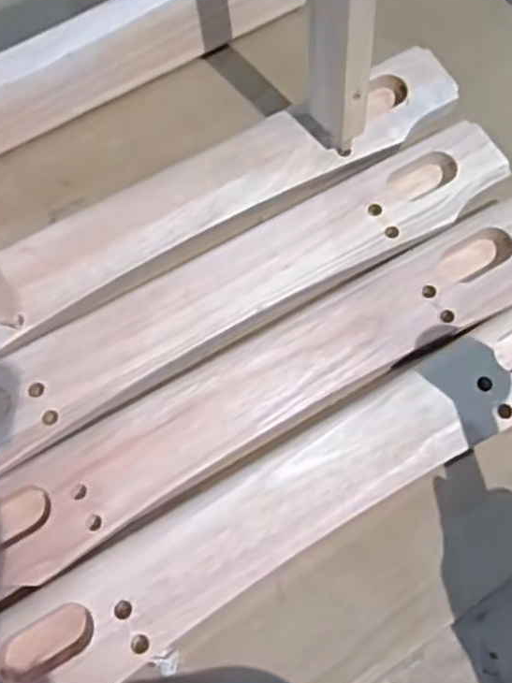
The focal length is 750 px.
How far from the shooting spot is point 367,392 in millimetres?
496

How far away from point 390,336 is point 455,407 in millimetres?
64

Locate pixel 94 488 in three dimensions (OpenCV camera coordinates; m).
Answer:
(-0.102, 0.093, 0.480)

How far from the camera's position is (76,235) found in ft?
1.778

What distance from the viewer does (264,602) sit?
477mm

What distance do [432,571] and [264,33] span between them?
1.477ft

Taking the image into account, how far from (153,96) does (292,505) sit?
344mm

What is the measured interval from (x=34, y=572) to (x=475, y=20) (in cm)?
57.3

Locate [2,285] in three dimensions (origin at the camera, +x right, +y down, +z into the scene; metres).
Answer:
(-0.155, -0.034, 0.463)

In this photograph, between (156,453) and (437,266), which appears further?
(437,266)

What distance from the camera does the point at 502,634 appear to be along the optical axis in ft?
1.555

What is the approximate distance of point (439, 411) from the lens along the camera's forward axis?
488 millimetres

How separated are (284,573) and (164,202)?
27.6 centimetres

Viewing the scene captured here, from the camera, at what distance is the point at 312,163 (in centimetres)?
55.9

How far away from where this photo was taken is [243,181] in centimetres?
56.1

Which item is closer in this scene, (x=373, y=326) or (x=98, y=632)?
(x=98, y=632)

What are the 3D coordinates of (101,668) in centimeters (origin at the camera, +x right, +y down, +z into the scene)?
(-8.9, 18.9, 44.1)

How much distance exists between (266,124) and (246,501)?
29.3 centimetres

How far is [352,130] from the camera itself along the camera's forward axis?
53.5 cm

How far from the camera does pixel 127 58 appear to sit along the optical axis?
0.576 metres

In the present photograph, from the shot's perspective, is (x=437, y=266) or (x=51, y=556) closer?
(x=51, y=556)
